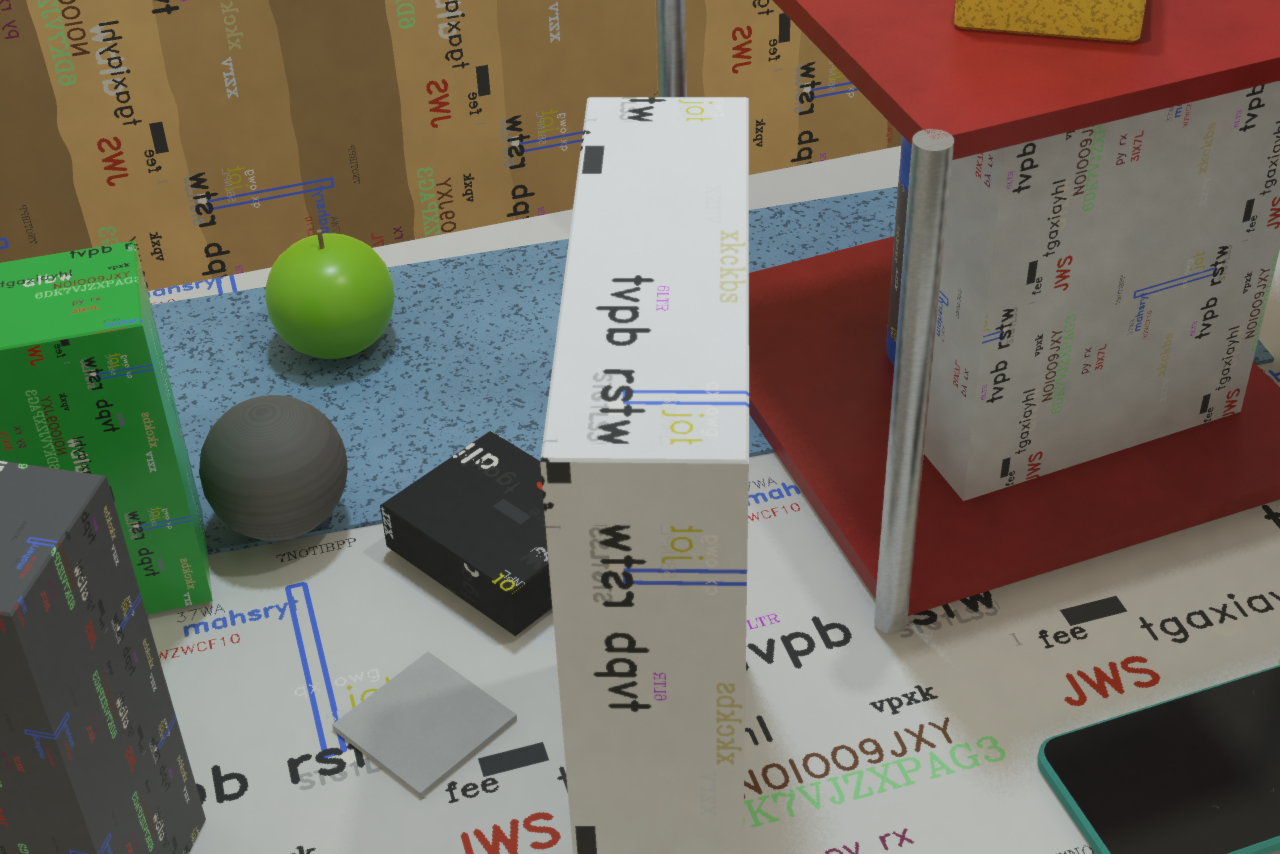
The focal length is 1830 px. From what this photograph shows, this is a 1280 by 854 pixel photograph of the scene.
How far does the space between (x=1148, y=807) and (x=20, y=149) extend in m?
0.94

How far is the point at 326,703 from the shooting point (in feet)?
2.55

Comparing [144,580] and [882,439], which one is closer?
[144,580]

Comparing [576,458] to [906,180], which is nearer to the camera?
[576,458]

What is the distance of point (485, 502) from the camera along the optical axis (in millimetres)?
826

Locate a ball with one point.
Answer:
(273,467)

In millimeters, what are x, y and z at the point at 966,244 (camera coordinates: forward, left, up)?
(771, -137, 77)

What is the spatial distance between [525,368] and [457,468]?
11.4 centimetres

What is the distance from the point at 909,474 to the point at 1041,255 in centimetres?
11.2

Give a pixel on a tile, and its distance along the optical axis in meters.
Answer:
(424, 723), 0.762 meters

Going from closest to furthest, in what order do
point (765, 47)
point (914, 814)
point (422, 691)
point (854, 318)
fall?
1. point (914, 814)
2. point (422, 691)
3. point (854, 318)
4. point (765, 47)

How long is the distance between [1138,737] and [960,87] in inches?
10.75

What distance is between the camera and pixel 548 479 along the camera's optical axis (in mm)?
483

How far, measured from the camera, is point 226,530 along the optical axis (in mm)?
857

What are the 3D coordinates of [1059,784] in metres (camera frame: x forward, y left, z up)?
(0.725, -0.166, -0.142)

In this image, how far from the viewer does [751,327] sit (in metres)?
0.95

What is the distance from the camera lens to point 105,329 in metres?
0.72

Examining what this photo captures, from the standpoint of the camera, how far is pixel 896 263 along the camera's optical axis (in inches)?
34.90

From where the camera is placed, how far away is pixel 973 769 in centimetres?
74.1
